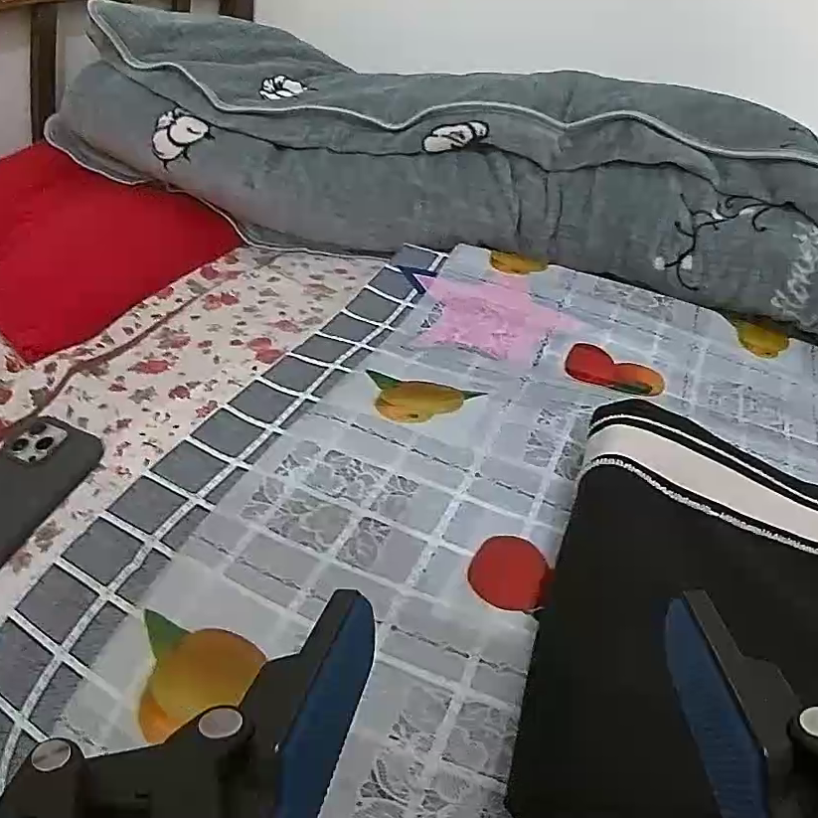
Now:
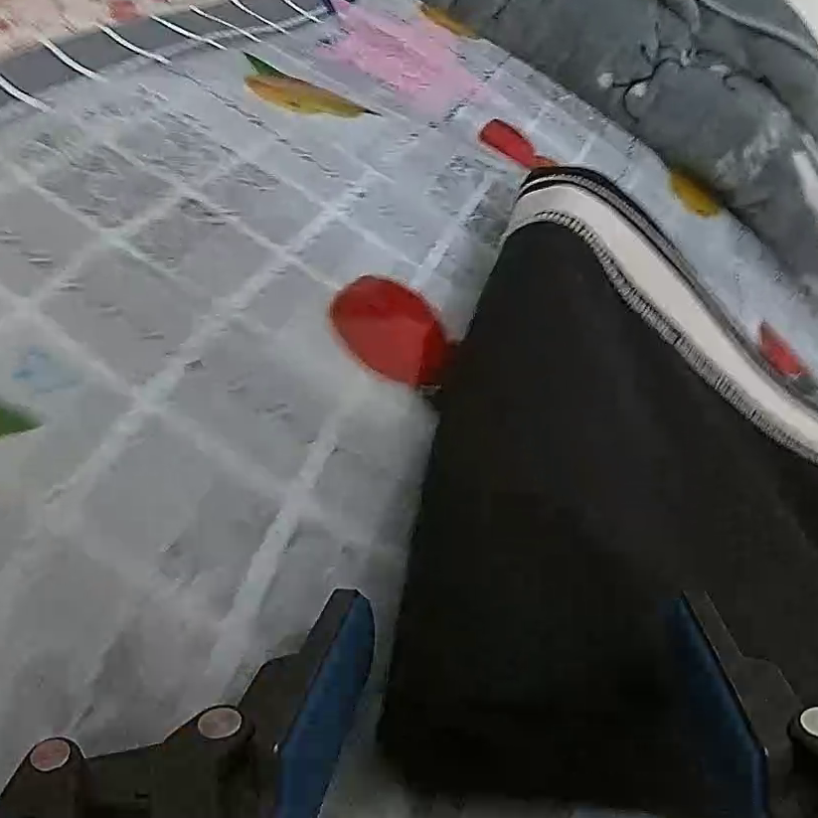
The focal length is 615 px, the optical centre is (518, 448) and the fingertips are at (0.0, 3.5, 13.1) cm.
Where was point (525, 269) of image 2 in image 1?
[590, 506]
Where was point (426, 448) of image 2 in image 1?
[531, 647]
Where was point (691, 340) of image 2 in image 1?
[732, 507]
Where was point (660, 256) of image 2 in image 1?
[699, 449]
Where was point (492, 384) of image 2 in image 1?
[568, 601]
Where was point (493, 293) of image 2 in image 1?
[571, 529]
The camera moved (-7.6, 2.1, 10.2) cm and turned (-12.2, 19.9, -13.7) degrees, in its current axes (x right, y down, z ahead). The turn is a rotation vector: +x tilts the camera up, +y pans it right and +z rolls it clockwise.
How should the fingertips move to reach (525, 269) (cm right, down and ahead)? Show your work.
In image 1: (590, 506)
Lens distortion: small
Corrected for the turn = (590, 506) rotated by (12.2, -19.9, 13.7) degrees = (374, 364)
Disparity in x = 374 − 525 = -151 px
Pixels from centre = 374 − 518 = -144 px
Depth = (focal length × move right − pixels from centre × move ahead) ÷ disparity = (615 × (-7.6) − (-144) × 10.2) ÷ (-151) = (-4674 − (-1468.8)) ÷ (-151) = -3205.2 ÷ (-151) = 21.2 cm
Right of the camera = (x − centre x) × depth ÷ focal length = (525 − 518) × 21.2 ÷ 615 = 0.2 cm
Down from the camera = (y − centre y) × depth ÷ focal length = (269 − 448) × 21.2 ÷ 615 = -6.2 cm
From the fingertips = (right, down, depth) − fingertips = (0.2, -6.2, 21.2) − (0.0, 3.5, 13.1) = (0.2, -9.7, 8.1) cm
Would the fingertips close on that exact spot? no
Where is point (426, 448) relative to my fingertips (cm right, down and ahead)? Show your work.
In image 1: (531, 647)
Lens distortion: small
Corrected for the turn = (531, 647) rotated by (12.2, -19.9, 13.7) degrees = (282, 489)
Disparity in x = 282 − 426 = -144 px
Pixels from centre = 282 − 518 = -236 px
Depth = (focal length × move right − pixels from centre × move ahead) ÷ disparity = (615 × (-7.6) − (-236) × 10.2) ÷ (-144) = (-4674 − (-2407.2)) ÷ (-144) = -2266.8 ÷ (-144) = 15.7 cm
Right of the camera = (x − centre x) × depth ÷ focal length = (426 − 518) × 15.7 ÷ 615 = -2.3 cm
Down from the camera = (y − centre y) × depth ÷ focal length = (448 − 448) × 15.7 ÷ 615 = 0.0 cm
From the fingertips = (right, down, depth) − fingertips = (-2.3, 0.0, 15.7) − (0.0, 3.5, 13.1) = (-2.3, -3.5, 2.6) cm
Would the fingertips close on that exact spot? no
